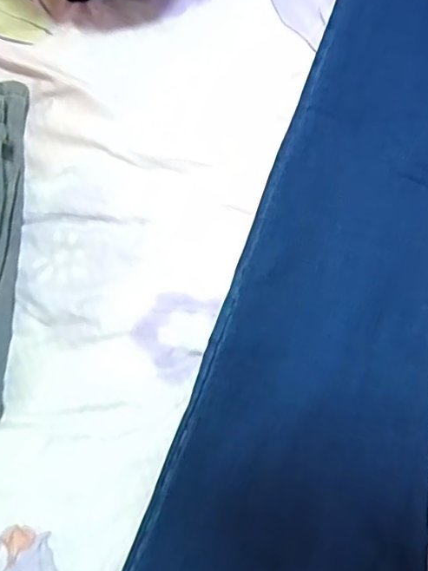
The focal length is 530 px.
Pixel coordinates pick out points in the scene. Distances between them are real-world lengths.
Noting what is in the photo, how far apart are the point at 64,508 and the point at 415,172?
1.230 feet

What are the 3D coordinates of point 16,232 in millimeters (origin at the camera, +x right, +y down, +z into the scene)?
(-166, -53, 509)

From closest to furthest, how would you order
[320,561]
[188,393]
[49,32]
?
1. [320,561]
2. [188,393]
3. [49,32]

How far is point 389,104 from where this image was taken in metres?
0.434

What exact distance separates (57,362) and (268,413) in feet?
0.597

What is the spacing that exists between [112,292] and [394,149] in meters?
0.269

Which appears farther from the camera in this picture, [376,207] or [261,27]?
[261,27]

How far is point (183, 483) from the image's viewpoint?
1.375 ft

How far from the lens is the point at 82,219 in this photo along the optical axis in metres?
0.494

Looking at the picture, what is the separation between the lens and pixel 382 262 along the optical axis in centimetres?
42.6

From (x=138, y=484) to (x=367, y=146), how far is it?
320 millimetres

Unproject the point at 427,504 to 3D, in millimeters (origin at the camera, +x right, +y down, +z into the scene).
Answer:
(156, 153, 394)

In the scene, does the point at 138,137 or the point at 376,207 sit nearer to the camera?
the point at 376,207

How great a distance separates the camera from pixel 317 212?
44.2 centimetres

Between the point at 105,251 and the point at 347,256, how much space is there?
0.679 ft

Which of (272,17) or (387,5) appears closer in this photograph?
(387,5)

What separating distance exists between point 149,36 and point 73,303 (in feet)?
0.856

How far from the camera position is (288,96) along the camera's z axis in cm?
46.3

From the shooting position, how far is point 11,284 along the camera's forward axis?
50.4 centimetres

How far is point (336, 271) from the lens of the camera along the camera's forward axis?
1.414ft

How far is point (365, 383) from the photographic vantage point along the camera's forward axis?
41.0cm

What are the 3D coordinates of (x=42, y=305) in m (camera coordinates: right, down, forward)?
(-0.137, 0.010, 0.494)

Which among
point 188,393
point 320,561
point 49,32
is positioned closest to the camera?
point 320,561
